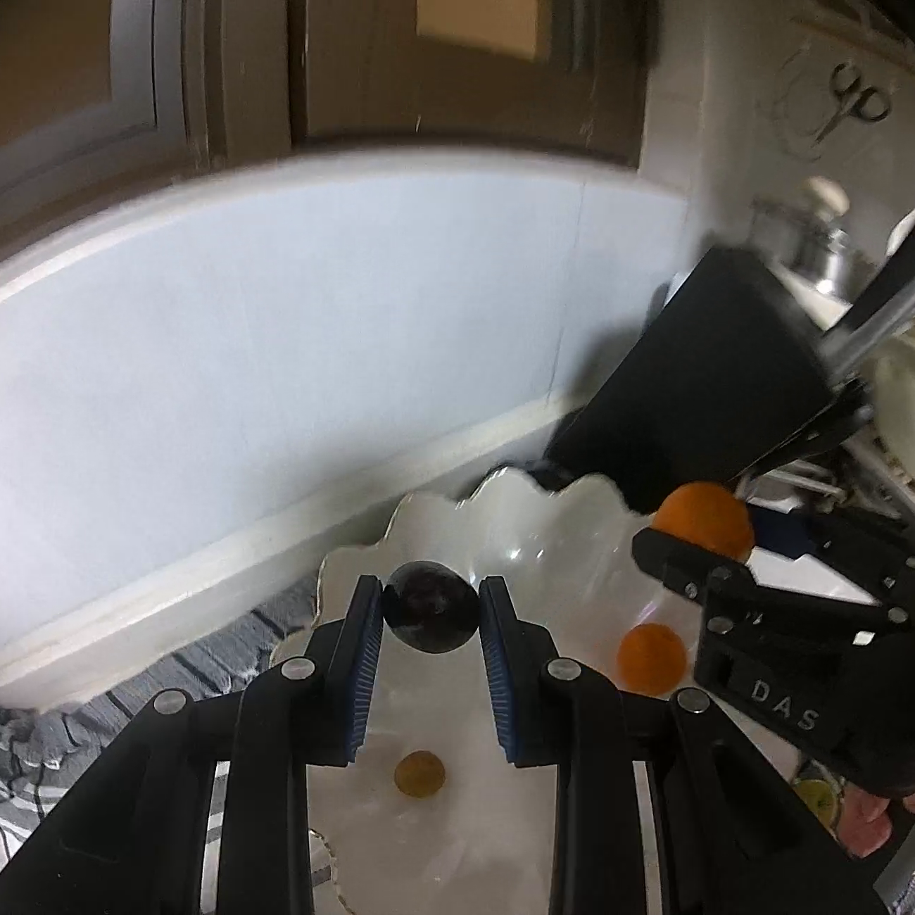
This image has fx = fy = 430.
Operator: To slide the dark purple plum seen at (x=431, y=607) until it touches the black knife block seen at (x=709, y=372), which way, left or right, must the dark purple plum seen at (x=431, y=607) be pushed as seen in the image?
Robot: right
Operator: Relative to the black knife block seen at (x=709, y=372), is the camera's pointing error a leftward one?
Robot: yes
